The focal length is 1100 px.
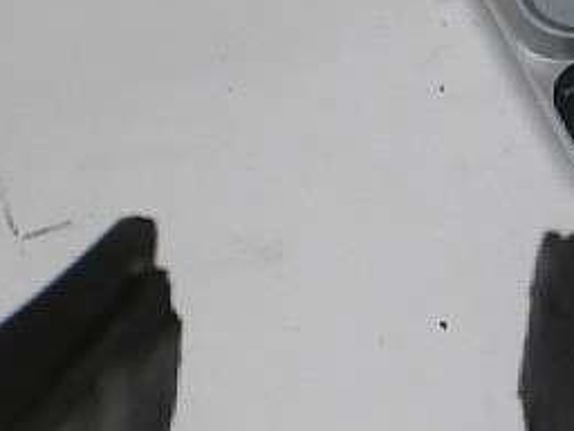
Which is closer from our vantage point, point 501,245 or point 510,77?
point 501,245

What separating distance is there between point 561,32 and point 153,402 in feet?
1.033

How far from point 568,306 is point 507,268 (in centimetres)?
28.9

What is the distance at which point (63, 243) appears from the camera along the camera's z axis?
1.320 feet

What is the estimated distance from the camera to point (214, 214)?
1.334ft

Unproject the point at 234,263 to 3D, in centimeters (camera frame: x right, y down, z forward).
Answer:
(-1.8, 1.7, 39.8)

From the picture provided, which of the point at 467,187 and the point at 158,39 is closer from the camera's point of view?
the point at 467,187

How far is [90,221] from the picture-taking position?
0.406m

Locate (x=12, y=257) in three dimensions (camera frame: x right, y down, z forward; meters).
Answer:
(-0.095, 0.013, 0.399)

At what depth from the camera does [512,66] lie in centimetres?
43.4

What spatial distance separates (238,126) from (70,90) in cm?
6.7

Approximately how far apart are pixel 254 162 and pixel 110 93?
2.50 inches

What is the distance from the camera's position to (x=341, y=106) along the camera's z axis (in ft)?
1.397

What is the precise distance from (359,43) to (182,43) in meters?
0.071

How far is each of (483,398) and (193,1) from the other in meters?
0.194

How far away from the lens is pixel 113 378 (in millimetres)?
101

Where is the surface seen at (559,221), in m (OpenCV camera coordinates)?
(0.100, 0.002, 0.404)

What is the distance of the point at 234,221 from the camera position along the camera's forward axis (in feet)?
1.329

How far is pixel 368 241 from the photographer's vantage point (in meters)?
0.401

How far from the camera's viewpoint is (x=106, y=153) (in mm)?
417
